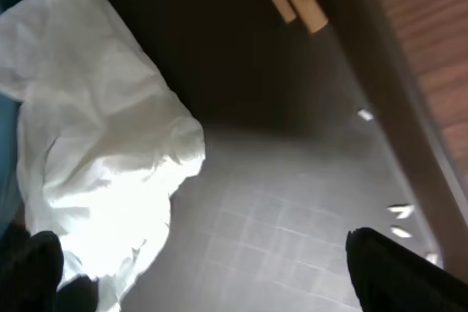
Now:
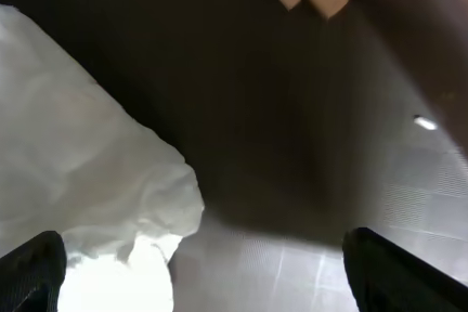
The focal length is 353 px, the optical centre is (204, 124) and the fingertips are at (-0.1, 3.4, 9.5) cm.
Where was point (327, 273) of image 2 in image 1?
[285, 218]
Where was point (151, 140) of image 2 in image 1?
[175, 100]
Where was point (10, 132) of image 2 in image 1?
[86, 73]
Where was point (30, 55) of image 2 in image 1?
[105, 22]
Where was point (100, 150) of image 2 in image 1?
[141, 98]
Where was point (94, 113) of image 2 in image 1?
[141, 72]
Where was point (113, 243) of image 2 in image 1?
[140, 169]
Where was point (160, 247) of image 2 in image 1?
[170, 181]
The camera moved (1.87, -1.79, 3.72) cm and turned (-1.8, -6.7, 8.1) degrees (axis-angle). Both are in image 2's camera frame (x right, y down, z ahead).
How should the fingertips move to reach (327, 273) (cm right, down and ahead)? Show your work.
Match in image 1: (285, 218)
Lens distortion: small
Without the rotation = (285, 218) rotated by (1.8, 6.7, -8.1) degrees = (341, 194)
Disparity in y = 194 - 273 = -79 px
Pixels from centre = 194 - 124 = 70 px
Depth = (focal length * move down - pixels from centre * move ahead) / disparity = (353 * (-1.79) - 70 * 3.72) / (-79) = (-631.87 - 260.4) / (-79) = -892.27 / (-79) = 11.3 cm
Right of the camera = (x - centre x) * depth / focal length = (327 - 204) * 11.3 / 353 = 3.9 cm
Down from the camera = (y - centre y) * depth / focal length = (273 - 124) * 11.3 / 353 = 4.8 cm
From the fingertips = (right, down, depth) - fingertips = (3.9, 4.8, 11.3) - (-0.1, 3.4, 9.5) = (4.0, 1.4, 1.8) cm
Would closing now pinch that exact spot? no
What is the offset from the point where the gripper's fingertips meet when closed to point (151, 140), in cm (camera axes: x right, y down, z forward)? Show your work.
Match in image 1: (175, 100)
Lens distortion: small
Without the rotation = (175, 100) rotated by (1.8, 6.7, -8.1) degrees = (212, 90)
Disparity in x = 212 - 151 = 61 px
Pixels from centre = 212 - 204 = 8 px
Depth = (focal length * move right - pixels from centre * move ahead) / disparity = (353 * 1.87 - 8 * 3.72) / 61 = (660.11 - 29.76) / 61 = 630.35 / 61 = 10.3 cm
Right of the camera = (x - centre x) * depth / focal length = (151 - 204) * 10.3 / 353 = -1.5 cm
Down from the camera = (y - centre y) * depth / focal length = (140 - 124) * 10.3 / 353 = 0.5 cm
From the fingertips = (right, down, depth) - fingertips = (-1.5, 0.5, 10.3) - (-0.1, 3.4, 9.5) = (-1.4, -2.9, 0.8) cm
Would closing now pinch that exact spot? no
